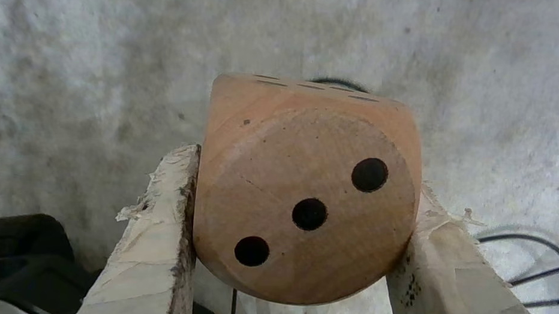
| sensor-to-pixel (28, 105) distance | 489 millimeters |
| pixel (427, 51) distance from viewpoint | 487 millimeters |
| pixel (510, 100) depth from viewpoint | 501 millimeters |
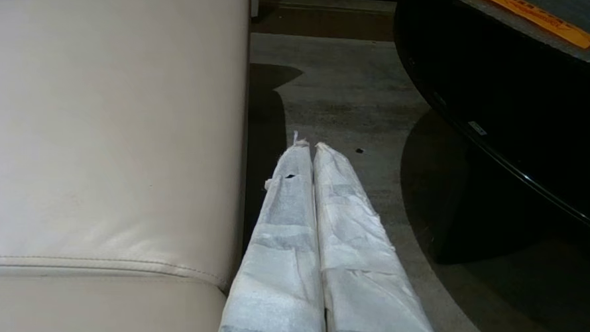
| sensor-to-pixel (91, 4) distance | 625 millimeters |
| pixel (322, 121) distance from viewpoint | 1219 millimeters |
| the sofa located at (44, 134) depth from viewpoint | 438 millimeters |
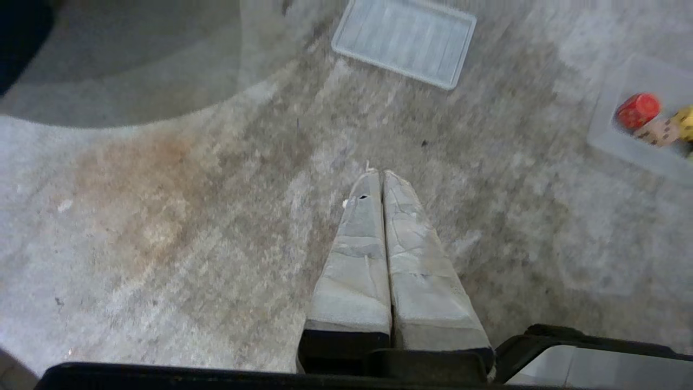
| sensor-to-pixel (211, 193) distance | 656 millimeters |
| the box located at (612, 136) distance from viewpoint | 684 millimeters |
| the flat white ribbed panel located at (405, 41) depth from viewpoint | 735 millimeters |
